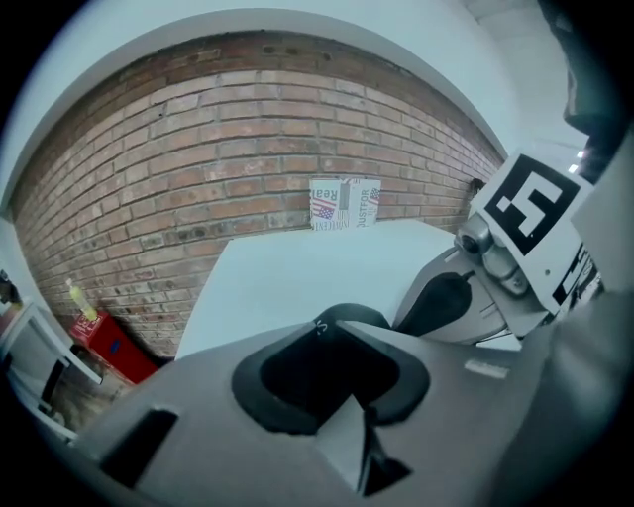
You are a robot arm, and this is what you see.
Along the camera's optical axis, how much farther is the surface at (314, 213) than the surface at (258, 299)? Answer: It's 9.6 inches farther away.
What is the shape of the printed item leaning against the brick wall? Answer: roughly rectangular
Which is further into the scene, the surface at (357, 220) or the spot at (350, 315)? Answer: My answer is the surface at (357, 220).
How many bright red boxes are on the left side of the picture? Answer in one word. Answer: One
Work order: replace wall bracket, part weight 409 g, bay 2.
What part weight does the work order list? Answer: 409 g
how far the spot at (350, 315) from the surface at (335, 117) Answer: Straight line: 22.4 inches.
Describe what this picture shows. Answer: A fisheye view over a grey gripper shows a white table against a brick wall, with a printed item propped at the back, a black-and-white marker on the right and a red object on the floor to the left.
